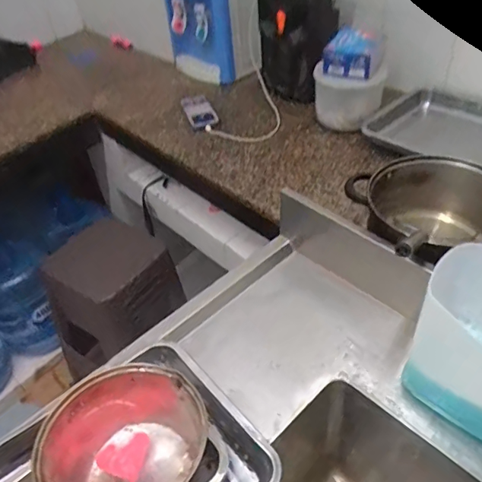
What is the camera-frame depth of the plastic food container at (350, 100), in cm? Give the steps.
Edges: (313, 76), (387, 76)
True size across the line of sight ≈ 17.5 cm
Apparent size = 387 - 313 = 74 px
Focal length ≈ 480 px
Distance = focal length · true size / apparent size = 480 · 17.5 / 74 = 113.5 cm
